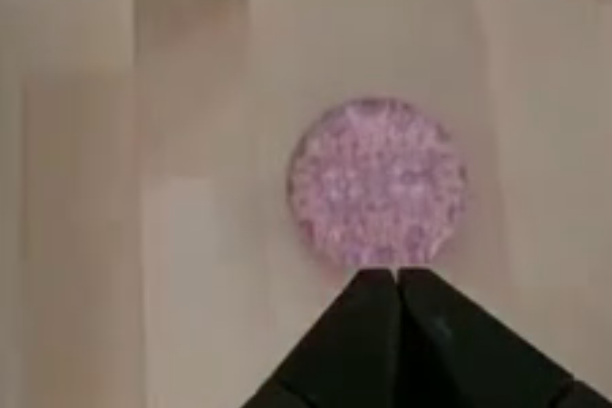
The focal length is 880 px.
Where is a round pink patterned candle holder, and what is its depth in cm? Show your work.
Position in the image: (374, 172)
Endpoints: (289, 183), (466, 183)
Size in pixels = 466 − 289 = 177 px
Physical size ≈ 6.1 cm
Distance from the camera = focal length × physical size ÷ size in pixels = 880 × 6.1 ÷ 177 = 30.3 cm
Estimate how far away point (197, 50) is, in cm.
36.0
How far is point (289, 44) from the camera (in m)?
0.358
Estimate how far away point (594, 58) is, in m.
0.349
